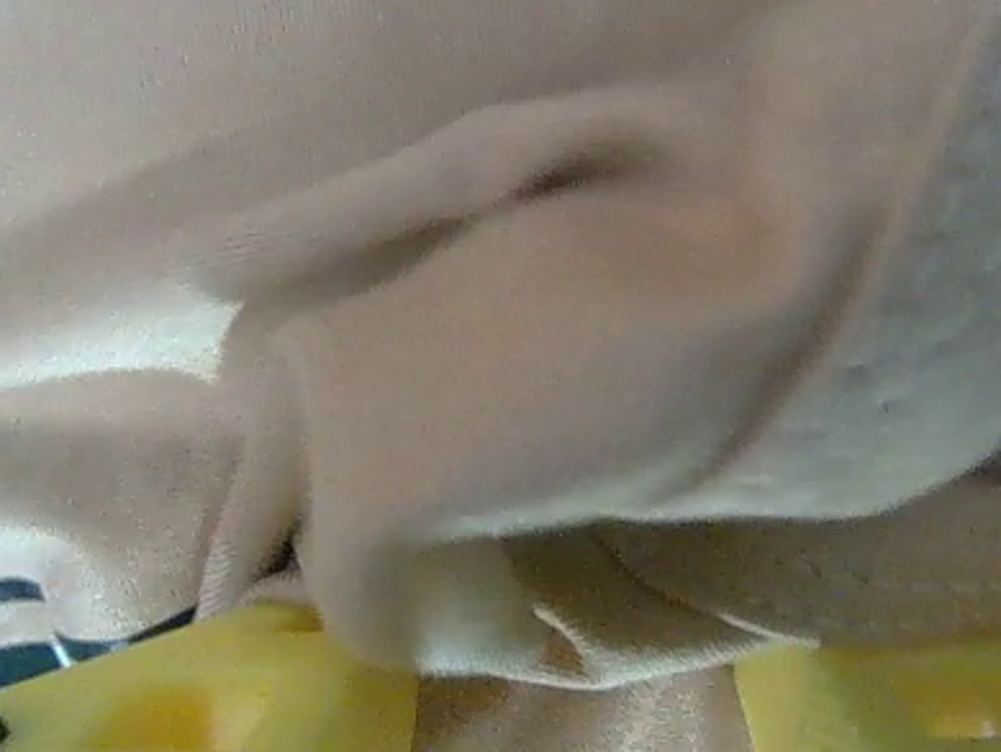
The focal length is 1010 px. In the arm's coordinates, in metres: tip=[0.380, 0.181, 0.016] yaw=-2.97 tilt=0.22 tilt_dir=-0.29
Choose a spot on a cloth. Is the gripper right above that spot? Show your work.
Cloth: pixel (476, 137)
Going straight down, the gripper lands at: (584, 608)
Error right in the image ≈ -0.007 m
Error up in the image ≈ 0.046 m
Image right, in the arm's axes = (cos(yaw), sin(yaw)) = (cos(-2.97), sin(-2.97)) = (-0.985, -0.171)
Image up, in the arm's axes = (-sin(yaw), cos(yaw)) = (0.171, -0.985)
Move = error right * image right + error up * image up = -0.007 * (-0.985, -0.171) + 0.046 * (0.171, -0.985) = (0.015, -0.044) m
Goal = tip + move = (0.380, 0.181) + (0.015, -0.044) = (0.395, 0.137) m
Distance to move = sqrt(0.015^2 + (-0.044)^2) = 0.046 m
Lined up (within 0.02 m)? 0.046 >= 0.02, so no
